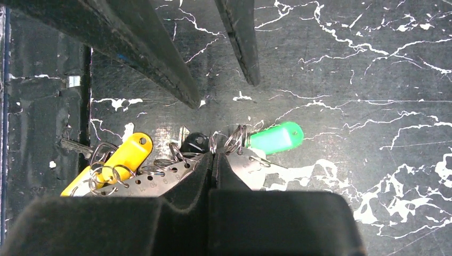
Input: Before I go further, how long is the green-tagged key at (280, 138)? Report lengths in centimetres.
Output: 4.0 centimetres
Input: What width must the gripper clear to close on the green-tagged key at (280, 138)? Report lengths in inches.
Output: 0.8 inches
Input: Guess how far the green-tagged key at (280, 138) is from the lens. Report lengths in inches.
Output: 7.1 inches
